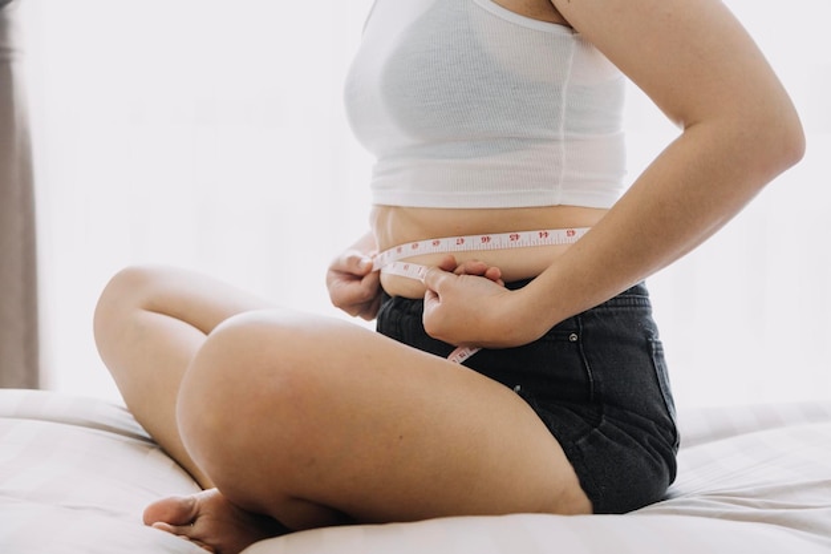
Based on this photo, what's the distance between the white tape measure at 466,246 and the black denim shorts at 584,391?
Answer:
16.2 centimetres
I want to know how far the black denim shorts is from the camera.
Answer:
115.8 centimetres
